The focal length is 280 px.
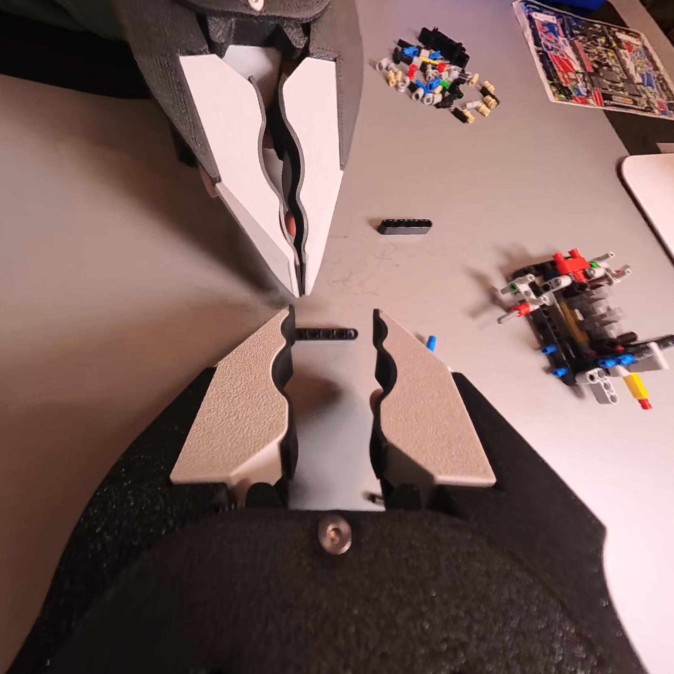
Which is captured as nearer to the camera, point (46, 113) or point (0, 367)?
point (0, 367)

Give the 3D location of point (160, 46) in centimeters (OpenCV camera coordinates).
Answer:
(-6.2, -10.2, 9.9)

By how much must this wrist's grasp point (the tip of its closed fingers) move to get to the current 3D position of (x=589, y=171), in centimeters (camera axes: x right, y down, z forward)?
(24.0, -14.3, 11.6)

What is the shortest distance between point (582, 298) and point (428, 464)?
0.196 metres

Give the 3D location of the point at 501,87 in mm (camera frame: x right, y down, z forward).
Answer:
(165, -250, 284)

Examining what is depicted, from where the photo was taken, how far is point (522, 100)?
28.4 centimetres

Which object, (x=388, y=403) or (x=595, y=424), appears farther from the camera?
(x=595, y=424)

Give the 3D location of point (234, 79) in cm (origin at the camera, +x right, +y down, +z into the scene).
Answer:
(-4.0, -10.0, 11.0)

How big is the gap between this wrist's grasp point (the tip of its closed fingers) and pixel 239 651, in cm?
12.8

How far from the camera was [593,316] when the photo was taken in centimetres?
18.3

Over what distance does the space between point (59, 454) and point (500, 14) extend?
1.868 feet

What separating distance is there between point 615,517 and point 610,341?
0.107 meters

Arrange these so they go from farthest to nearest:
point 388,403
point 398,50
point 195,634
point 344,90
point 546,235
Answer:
point 398,50 > point 546,235 > point 344,90 > point 388,403 > point 195,634

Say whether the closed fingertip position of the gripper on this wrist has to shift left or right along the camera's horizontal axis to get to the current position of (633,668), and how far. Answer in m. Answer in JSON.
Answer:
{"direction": "right", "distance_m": 0.041}

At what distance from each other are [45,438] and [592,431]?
31.2 centimetres

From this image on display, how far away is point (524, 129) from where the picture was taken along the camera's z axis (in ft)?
0.888

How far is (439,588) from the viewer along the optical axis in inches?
1.72

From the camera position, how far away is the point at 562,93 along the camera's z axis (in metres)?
0.301

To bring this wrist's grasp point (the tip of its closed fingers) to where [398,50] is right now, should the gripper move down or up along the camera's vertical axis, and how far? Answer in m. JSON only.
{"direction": "up", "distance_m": 0.252}

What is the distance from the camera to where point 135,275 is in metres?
0.166

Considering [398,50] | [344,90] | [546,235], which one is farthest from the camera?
[398,50]

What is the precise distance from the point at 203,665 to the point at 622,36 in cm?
66.1

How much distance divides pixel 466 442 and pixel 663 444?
9.13 inches

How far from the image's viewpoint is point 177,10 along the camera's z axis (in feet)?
0.322

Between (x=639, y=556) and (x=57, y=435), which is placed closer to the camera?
(x=57, y=435)

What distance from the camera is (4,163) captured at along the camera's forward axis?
17.2 cm

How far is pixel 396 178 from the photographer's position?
0.224 metres
